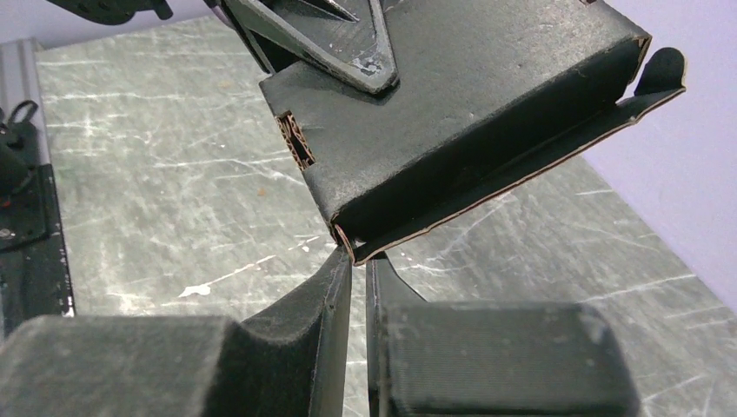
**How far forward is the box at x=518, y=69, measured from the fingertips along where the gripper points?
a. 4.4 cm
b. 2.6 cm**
a

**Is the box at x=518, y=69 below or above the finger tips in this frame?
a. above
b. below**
a

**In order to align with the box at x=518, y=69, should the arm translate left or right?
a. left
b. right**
b

